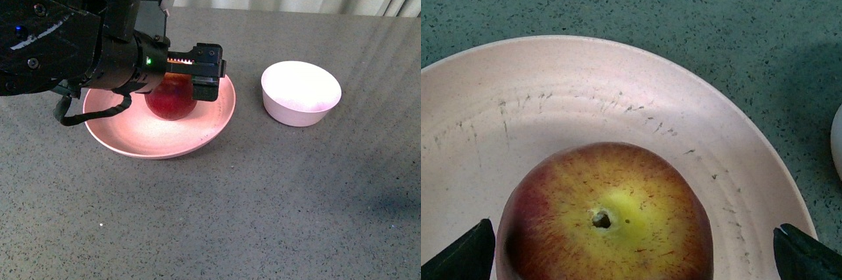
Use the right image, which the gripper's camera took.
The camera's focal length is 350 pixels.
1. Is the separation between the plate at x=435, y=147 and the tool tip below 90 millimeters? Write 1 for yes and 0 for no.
0
